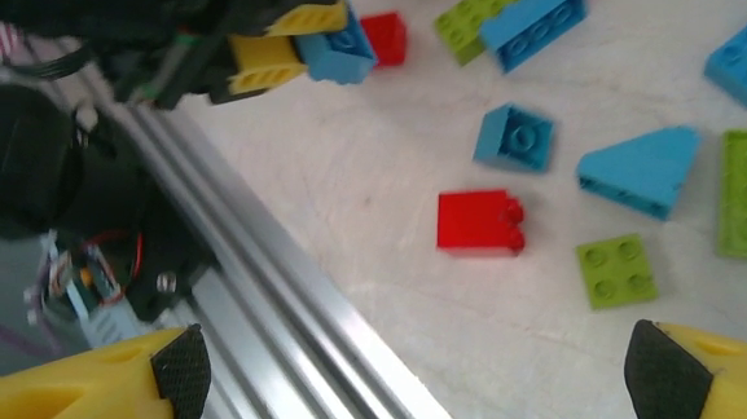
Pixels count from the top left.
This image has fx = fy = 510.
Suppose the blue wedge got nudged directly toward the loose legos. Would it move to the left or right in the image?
left

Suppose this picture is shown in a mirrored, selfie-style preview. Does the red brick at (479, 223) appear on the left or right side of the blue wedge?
right

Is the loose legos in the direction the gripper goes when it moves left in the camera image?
no

